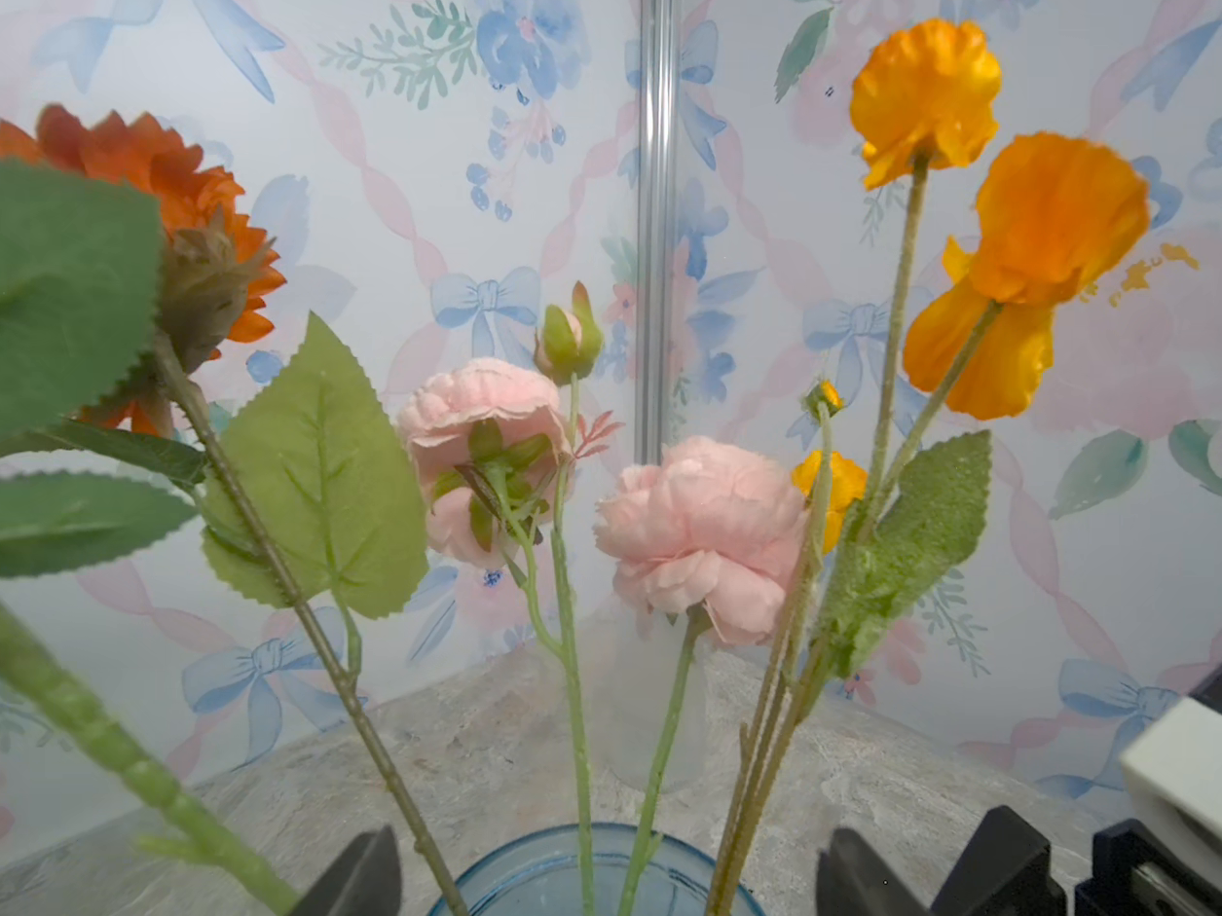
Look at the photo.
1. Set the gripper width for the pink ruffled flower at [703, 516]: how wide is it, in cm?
Close to 6.1 centimeters.
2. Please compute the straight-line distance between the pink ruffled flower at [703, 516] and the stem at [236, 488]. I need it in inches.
Roughly 5.5 inches in a straight line.
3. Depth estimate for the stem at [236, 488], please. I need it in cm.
It's 19.4 centimeters away.
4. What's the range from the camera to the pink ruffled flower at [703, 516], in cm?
Approximately 19.5 centimeters.
